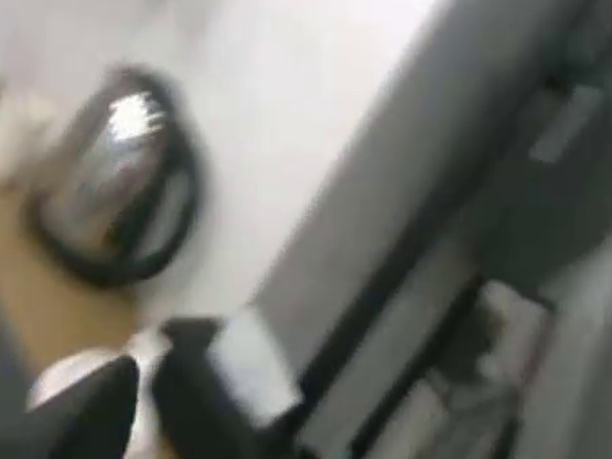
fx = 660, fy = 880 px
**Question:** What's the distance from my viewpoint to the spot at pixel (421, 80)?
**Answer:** The spot at pixel (421, 80) sits about 93.6 centimeters away.

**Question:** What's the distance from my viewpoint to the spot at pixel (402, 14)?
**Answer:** The spot at pixel (402, 14) sits about 89.9 centimeters away.

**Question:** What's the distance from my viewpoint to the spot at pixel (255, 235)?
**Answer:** The spot at pixel (255, 235) sits about 97.5 centimeters away.

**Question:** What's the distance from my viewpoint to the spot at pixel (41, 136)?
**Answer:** The spot at pixel (41, 136) sits about 97.0 centimeters away.

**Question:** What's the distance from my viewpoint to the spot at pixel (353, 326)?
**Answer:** The spot at pixel (353, 326) sits about 101.3 centimeters away.

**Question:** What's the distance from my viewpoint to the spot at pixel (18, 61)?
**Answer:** The spot at pixel (18, 61) sits about 122.9 centimeters away.

